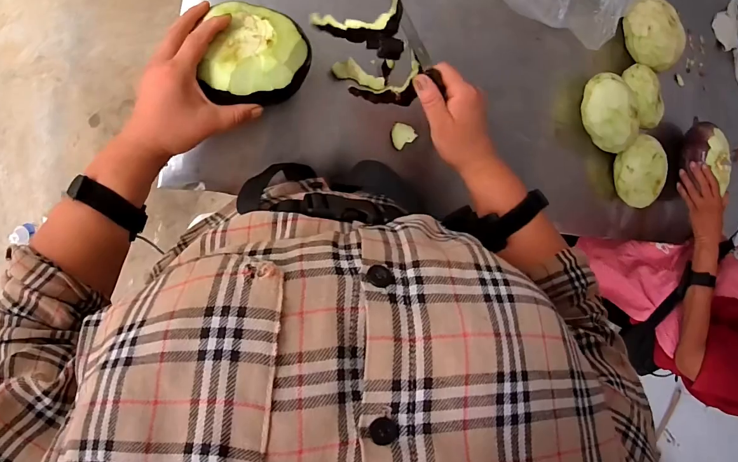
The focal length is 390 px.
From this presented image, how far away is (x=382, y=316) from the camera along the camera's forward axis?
17.4 cm

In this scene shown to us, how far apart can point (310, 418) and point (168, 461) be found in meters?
0.061

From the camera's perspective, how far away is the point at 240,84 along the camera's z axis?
0.995 ft

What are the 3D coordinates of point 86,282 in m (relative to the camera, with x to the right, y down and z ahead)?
(-0.217, 0.047, 0.246)

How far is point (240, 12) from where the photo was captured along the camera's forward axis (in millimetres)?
306

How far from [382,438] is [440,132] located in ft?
0.929

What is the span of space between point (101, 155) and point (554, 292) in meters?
0.414

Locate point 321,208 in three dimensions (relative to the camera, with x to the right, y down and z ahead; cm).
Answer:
(-3.5, -1.7, 28.4)

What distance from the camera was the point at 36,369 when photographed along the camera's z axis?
17.2 centimetres

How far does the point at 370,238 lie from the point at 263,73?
193mm

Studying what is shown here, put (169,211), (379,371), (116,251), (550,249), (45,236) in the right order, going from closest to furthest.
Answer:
(379,371) → (45,236) → (116,251) → (550,249) → (169,211)

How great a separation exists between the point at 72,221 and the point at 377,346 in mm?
243

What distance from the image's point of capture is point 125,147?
0.262 metres

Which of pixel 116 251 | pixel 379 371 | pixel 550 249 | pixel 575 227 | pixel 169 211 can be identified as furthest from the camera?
pixel 169 211

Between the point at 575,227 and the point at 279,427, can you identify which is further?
the point at 575,227

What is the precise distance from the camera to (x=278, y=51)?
0.309 meters

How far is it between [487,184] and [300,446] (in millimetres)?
291

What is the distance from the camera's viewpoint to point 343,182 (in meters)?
0.439

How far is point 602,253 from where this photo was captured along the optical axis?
3.026 feet

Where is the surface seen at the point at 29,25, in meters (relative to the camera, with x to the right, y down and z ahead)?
(-1.196, -0.728, 0.848)

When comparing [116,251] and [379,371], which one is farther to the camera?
[116,251]

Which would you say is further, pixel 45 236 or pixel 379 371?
pixel 45 236

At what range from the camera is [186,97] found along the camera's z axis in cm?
28.0
